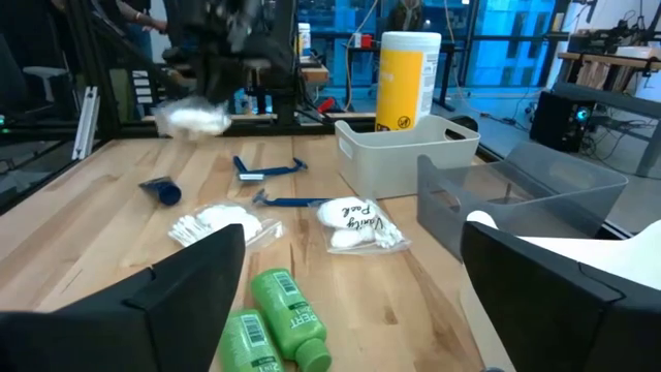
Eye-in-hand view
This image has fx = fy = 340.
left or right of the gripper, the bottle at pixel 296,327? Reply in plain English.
Left, that's it.

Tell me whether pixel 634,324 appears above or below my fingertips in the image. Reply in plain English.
Pixel 634,324 appears below the fingertips in the image.

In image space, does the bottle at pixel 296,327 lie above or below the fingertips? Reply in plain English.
The bottle at pixel 296,327 appears below the fingertips in the image.

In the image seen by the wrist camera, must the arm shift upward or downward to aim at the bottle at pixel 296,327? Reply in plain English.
Go down to aim at the bottle at pixel 296,327.

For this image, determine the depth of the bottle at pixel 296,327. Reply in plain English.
It's about 9.7 inches away.

